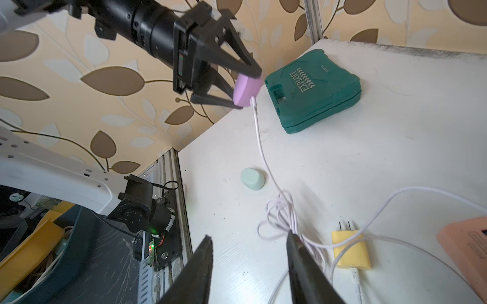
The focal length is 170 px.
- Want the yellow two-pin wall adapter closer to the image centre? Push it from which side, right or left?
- Right
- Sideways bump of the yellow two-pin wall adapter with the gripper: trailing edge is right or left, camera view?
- Left
